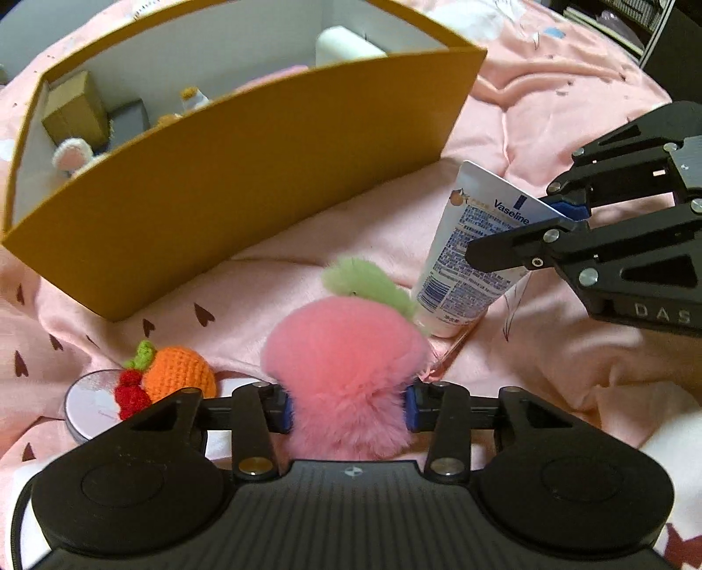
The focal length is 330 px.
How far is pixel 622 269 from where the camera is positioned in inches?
2.95

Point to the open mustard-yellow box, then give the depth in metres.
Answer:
(264,176), 0.160 metres

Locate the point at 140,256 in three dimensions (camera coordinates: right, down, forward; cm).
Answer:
(-11.0, -2.1, 14.8)

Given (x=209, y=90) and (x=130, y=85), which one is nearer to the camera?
(x=130, y=85)

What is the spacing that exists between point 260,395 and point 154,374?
0.218 feet

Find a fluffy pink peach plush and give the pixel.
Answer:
(347, 365)

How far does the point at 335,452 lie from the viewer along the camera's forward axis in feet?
0.34

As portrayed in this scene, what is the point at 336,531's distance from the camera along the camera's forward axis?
1.78 inches

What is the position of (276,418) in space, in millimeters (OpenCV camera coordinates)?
(-23, 38, 97)

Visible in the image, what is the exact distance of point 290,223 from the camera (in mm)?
208

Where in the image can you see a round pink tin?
(88,404)

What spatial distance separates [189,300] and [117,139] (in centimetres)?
16.0

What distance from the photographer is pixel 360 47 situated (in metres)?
0.23

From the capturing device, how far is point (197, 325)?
17.6 cm

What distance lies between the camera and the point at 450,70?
16.1 centimetres

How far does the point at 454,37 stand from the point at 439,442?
0.783ft

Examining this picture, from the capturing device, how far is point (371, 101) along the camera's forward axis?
155 mm

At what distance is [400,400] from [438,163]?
19.5 cm

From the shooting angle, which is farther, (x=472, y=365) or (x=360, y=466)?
(x=472, y=365)

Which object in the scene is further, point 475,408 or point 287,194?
point 287,194
